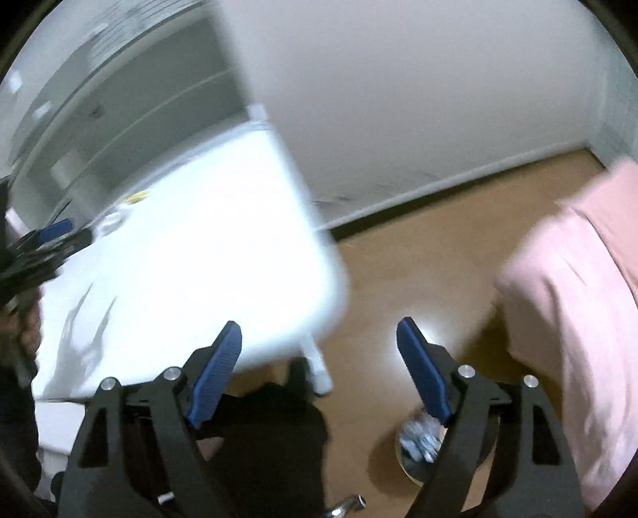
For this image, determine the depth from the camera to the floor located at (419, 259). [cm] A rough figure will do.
91 cm
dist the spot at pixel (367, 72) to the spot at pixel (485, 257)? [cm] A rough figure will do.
81 cm
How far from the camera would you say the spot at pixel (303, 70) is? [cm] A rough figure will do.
50 cm
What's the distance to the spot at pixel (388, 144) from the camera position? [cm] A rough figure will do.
76 cm
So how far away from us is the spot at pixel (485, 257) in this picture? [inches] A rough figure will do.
33 in
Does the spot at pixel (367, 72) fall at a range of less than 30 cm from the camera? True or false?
false
